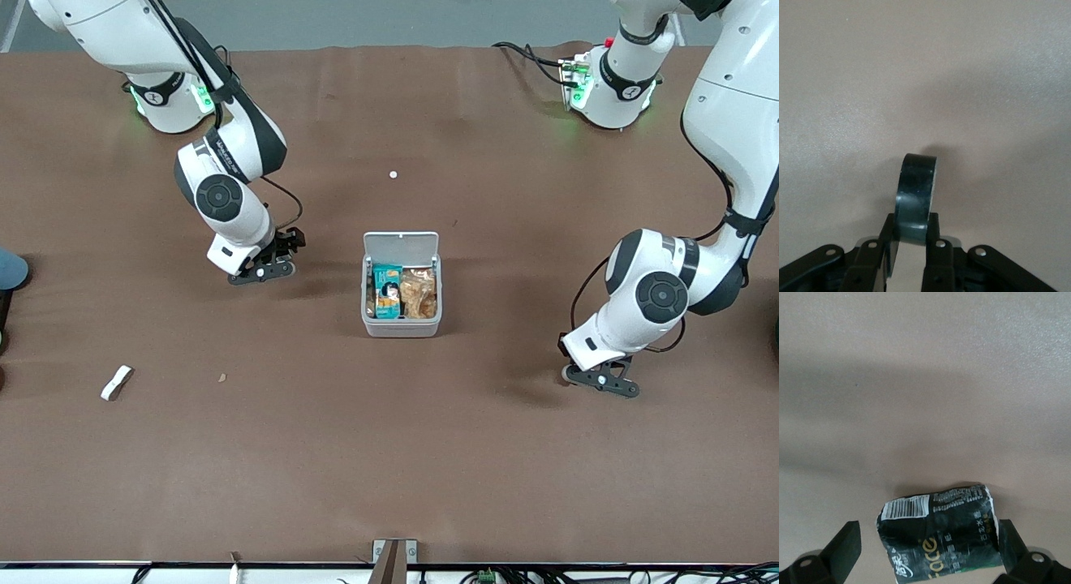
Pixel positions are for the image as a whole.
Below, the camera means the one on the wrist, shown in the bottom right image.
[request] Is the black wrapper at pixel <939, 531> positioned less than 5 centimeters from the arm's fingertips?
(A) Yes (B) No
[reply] A
